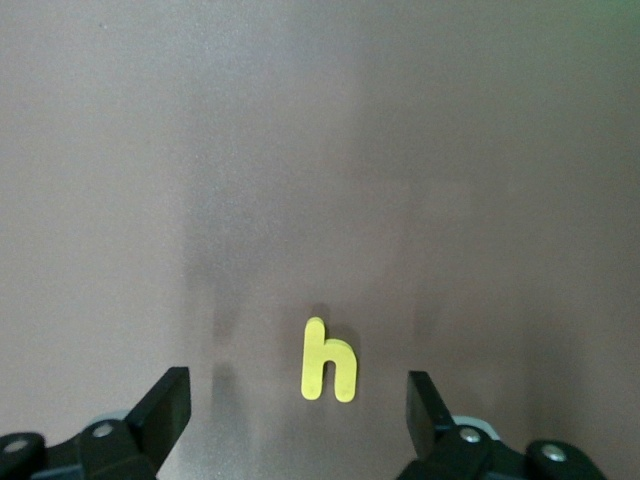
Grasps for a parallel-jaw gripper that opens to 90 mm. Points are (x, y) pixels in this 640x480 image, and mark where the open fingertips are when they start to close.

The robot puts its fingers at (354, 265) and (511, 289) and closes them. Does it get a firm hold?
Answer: No

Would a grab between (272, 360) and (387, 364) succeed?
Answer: Yes

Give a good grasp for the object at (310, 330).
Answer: [[279, 355], [380, 359]]

